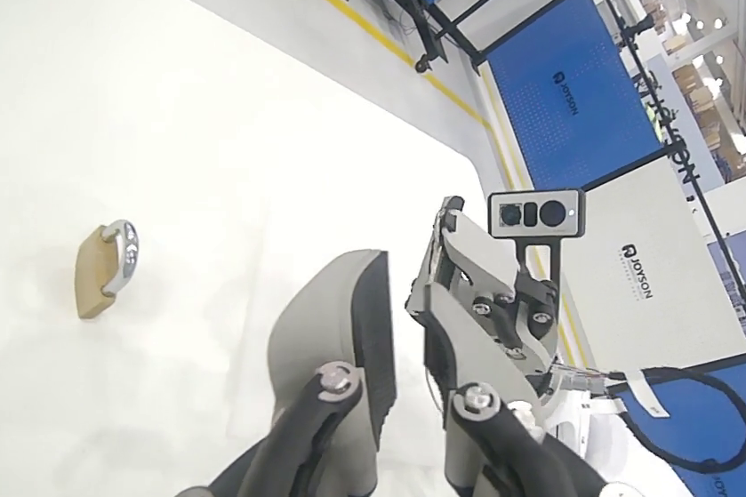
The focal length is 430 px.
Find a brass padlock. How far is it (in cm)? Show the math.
Pixel: (109, 252)
Edges: (106, 226), (106, 308)
Size in the image = 308 - 226 = 82 px
True size: about 4.3 cm
Depth = focal length * true size / size in the image = 430 * 4.3 / 82 = 22.5 cm
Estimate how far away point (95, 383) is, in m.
0.230
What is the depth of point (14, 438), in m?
0.194
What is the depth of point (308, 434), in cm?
8.3
